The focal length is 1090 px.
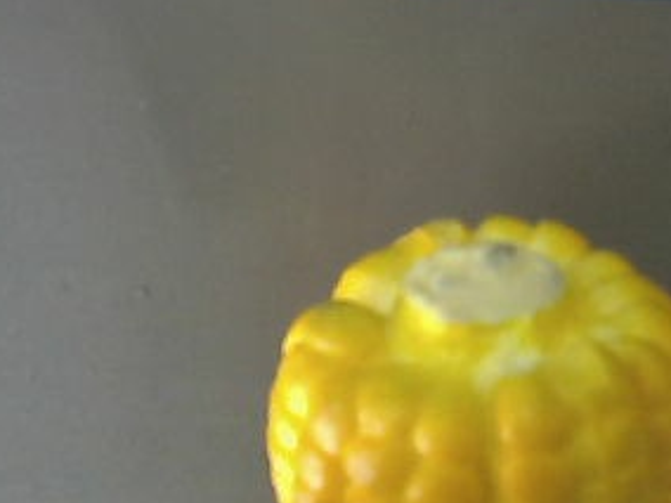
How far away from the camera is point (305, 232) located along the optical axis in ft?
0.499

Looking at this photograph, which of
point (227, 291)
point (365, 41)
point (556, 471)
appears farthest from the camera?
point (227, 291)

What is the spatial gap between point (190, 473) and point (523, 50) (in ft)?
0.281

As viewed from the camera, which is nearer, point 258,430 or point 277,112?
point 277,112

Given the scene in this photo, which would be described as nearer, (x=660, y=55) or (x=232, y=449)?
(x=660, y=55)

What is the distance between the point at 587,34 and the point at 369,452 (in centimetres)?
6.0

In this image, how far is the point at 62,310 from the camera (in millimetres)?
157

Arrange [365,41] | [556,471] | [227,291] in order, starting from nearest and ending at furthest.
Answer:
1. [556,471]
2. [365,41]
3. [227,291]

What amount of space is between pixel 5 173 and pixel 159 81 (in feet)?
0.080

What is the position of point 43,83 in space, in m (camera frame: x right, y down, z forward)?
(-0.036, -0.021, 0.138)

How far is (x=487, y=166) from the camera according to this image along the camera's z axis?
0.148m

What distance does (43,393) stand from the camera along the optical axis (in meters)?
0.165

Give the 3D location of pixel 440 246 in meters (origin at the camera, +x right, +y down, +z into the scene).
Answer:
(0.012, -0.001, 0.129)

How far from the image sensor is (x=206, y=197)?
0.148 meters

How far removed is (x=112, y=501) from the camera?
0.179 meters

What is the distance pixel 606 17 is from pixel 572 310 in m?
0.040

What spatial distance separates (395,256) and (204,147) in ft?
0.102

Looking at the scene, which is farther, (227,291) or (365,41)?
(227,291)

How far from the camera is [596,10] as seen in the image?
0.136 metres

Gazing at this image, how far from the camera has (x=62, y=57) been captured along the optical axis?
0.445 feet

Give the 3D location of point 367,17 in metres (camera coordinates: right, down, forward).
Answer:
(0.004, -0.029, 0.135)

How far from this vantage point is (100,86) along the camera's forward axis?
0.138m
